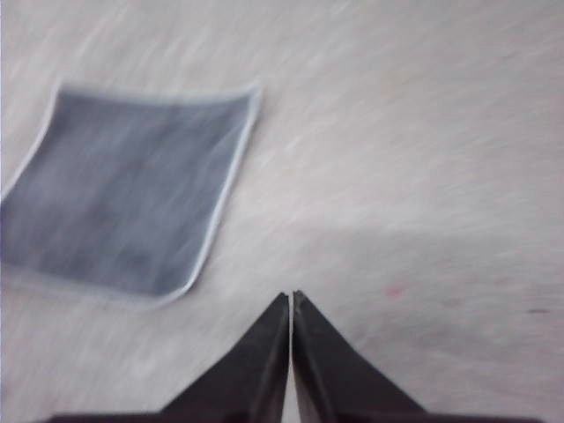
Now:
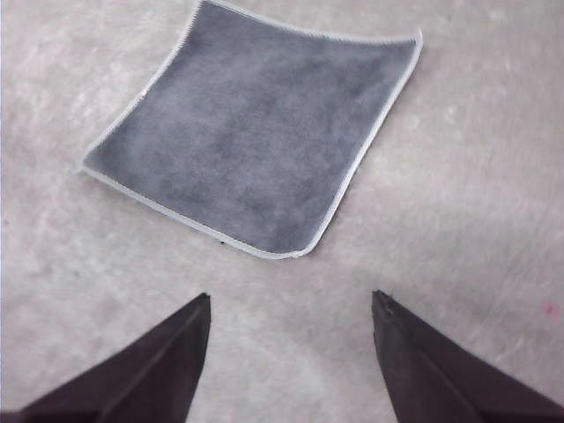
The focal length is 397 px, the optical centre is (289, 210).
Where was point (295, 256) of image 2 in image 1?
[176, 297]
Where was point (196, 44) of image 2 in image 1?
[61, 127]
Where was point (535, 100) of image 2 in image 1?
[354, 125]
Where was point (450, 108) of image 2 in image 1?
[291, 143]
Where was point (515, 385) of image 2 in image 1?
on the gripper
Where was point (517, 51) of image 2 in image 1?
[336, 88]
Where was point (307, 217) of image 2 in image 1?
[184, 262]
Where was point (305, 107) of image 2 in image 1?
[169, 164]
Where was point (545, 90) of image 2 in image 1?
[360, 115]
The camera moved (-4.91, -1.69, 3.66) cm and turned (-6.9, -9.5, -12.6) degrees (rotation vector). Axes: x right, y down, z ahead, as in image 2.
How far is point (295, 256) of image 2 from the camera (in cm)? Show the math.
In image 1: (176, 297)
Lens distortion: small
Without the rotation = (176, 297) rotated by (6.9, 9.5, 12.6) degrees = (235, 228)
Parallax in x = 235 − 295 = -60 px
Pixels from centre = 235 − 289 = -54 px
Depth = (focal length × move right − pixels from centre × move ahead) ÷ parallax = (397 × (-4.91) − (-54) × 3.66) ÷ (-60) = (-1949.27 − (-197.64)) ÷ (-60) = -1751.63 ÷ (-60) = 29.2 cm
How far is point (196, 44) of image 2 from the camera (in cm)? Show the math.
In image 1: (61, 127)
Lens distortion: small
Without the rotation = (61, 127) rotated by (6.9, 9.5, 12.6) degrees = (161, 44)
Parallax in x = 161 − 196 = -35 px
Pixels from centre = 161 − 289 = -128 px
Depth = (focal length × move right − pixels from centre × move ahead) ÷ parallax = (397 × (-4.91) − (-128) × 3.66) ÷ (-35) = (-1949.27 − (-468.48)) ÷ (-35) = -1480.79 ÷ (-35) = 42.3 cm
